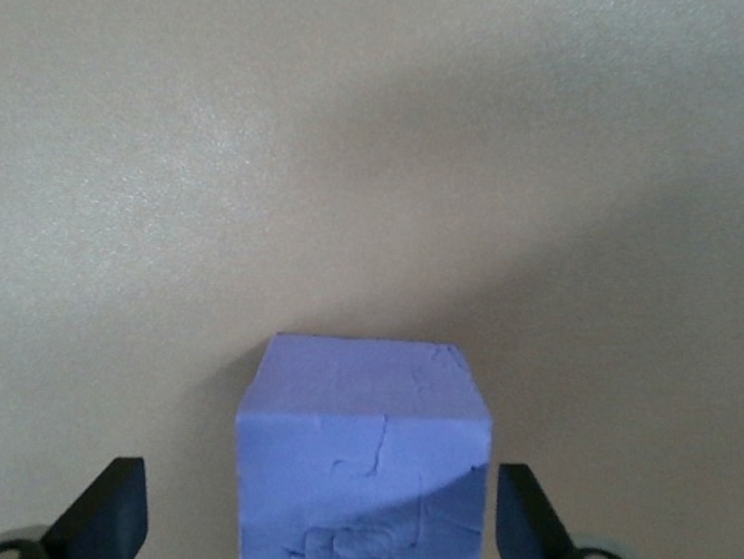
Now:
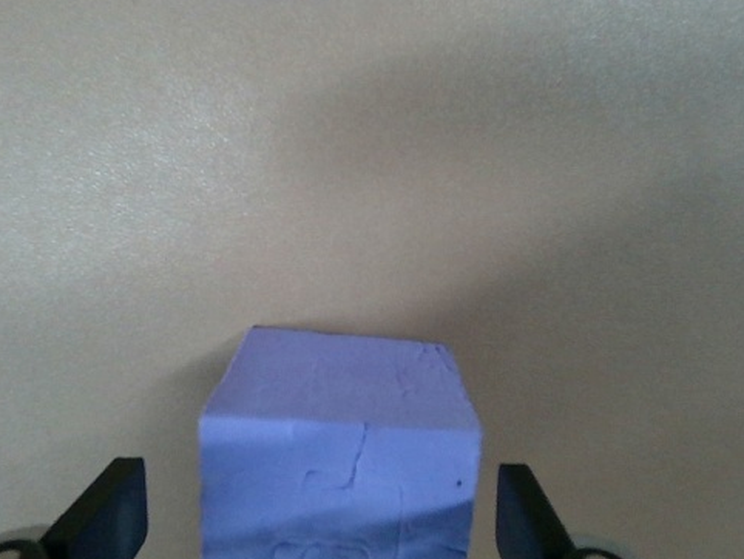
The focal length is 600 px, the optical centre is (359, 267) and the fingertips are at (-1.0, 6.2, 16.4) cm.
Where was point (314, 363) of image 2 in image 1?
[336, 365]
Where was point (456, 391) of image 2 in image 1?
[467, 386]
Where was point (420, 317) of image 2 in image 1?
[432, 320]
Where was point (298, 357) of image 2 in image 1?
[321, 360]
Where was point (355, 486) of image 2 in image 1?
[378, 473]
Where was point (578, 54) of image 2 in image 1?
[569, 72]
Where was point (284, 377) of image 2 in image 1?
[309, 377]
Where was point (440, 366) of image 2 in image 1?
[452, 364]
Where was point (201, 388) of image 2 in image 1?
[231, 392]
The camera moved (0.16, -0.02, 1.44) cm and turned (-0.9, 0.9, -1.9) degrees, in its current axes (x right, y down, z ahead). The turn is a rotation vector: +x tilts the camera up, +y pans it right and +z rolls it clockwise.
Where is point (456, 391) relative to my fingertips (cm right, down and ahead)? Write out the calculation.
Match in image 1: (467, 386)
Lens distortion: small
With the camera's turn undone = (467, 386) rotated by (0.9, -0.9, 1.9) degrees = (453, 379)
Disparity in y = 379 - 391 = -12 px
Pixels from centre = 379 - 267 = 112 px
Depth = (focal length * move down - pixels from centre * move ahead) / disparity = (600 * (-0.02) - 112 * 1.44) / (-12) = (-12 - 161.28) / (-12) = -173.28 / (-12) = 14.4 cm
Right of the camera = (x - centre x) * depth / focal length = (456 - 359) * 14.4 / 600 = 2.3 cm
Down from the camera = (y - centre y) * depth / focal length = (391 - 267) * 14.4 / 600 = 3.0 cm
Offset = (right, down, depth) - fingertips = (2.3, 3.0, 14.4) - (-1.0, 6.2, 16.4) = (3.3, -3.2, -2.0) cm
Would closing now pinch that exact spot? no
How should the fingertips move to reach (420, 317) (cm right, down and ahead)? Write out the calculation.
Match in image 1: (432, 320)
Lens distortion: small
With the camera's turn undone = (432, 320) rotated by (0.9, -0.9, 1.9) degrees = (421, 313)
Disparity in y = 313 - 317 = -4 px, too small to triangulate
Depth ≈ 18.7 cm
Right of the camera = (x - centre x) * depth / focal length = (420 - 359) * 18.7 / 600 = 1.9 cm
Down from the camera = (y - centre y) * depth / focal length = (317 - 267) * 18.7 / 600 = 1.6 cm
Offset = (right, down, depth) - fingertips = (1.9, 1.6, 18.7) - (-1.0, 6.2, 16.4) = (2.9, -4.6, 2.3) cm
Would closing now pinch that exact spot? no
